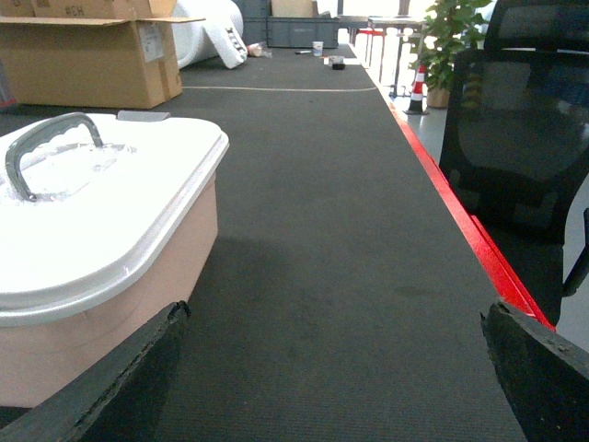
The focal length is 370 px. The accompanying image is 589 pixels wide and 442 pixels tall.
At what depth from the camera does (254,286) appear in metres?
0.44

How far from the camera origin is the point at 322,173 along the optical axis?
0.74 meters

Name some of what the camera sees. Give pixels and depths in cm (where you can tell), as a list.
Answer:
- grey handle (44, 133): 32.5 cm
- black office chair (520, 138)

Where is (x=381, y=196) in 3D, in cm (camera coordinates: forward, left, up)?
(65.4, -14.4, 5.8)

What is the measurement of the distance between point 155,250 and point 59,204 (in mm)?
93

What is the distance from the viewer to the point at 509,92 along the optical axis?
1145 mm

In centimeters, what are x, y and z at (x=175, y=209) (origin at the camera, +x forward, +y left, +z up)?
(30.0, 10.2, 1.6)

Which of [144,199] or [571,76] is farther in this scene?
[571,76]

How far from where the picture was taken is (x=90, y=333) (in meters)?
0.24

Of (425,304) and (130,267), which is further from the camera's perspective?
(425,304)

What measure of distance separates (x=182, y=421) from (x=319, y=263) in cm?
24.3

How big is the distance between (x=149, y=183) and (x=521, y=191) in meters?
1.22

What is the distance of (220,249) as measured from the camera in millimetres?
502

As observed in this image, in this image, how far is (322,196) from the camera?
650 mm

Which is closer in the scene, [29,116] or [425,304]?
[425,304]

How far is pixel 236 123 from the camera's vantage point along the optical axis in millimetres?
1028

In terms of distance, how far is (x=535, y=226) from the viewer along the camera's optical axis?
1.19 metres

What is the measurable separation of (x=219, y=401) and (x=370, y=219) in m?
0.36
